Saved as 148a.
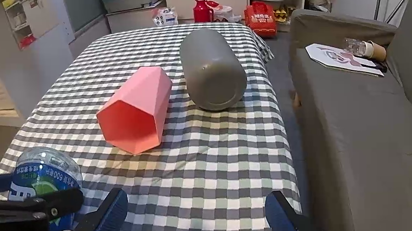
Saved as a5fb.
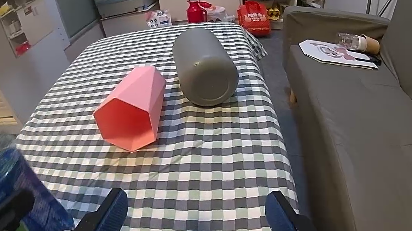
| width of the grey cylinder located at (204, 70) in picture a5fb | 0.064 metres. |
